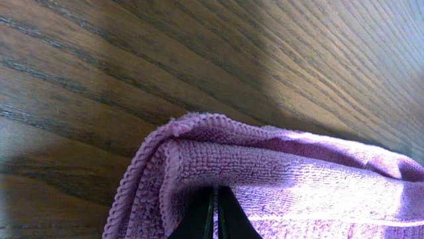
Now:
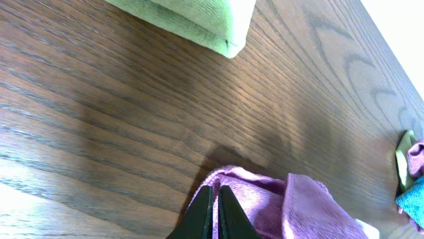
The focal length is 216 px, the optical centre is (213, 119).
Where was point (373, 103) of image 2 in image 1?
out of view
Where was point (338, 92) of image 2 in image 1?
out of view
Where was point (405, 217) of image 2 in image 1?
out of view
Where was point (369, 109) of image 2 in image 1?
out of view
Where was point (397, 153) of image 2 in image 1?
out of view
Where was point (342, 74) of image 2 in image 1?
out of view
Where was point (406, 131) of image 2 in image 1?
out of view
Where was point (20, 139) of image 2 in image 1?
out of view
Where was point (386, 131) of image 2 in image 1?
out of view
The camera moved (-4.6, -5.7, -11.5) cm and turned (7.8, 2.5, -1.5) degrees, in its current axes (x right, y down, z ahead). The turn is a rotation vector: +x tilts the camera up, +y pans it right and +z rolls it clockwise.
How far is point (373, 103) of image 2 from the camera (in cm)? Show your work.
In image 1: out of view, so can't triangulate
Estimated depth ≈ 36.1 cm
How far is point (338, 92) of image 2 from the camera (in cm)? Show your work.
In image 1: out of view, so can't triangulate
Estimated depth ≈ 29.3 cm
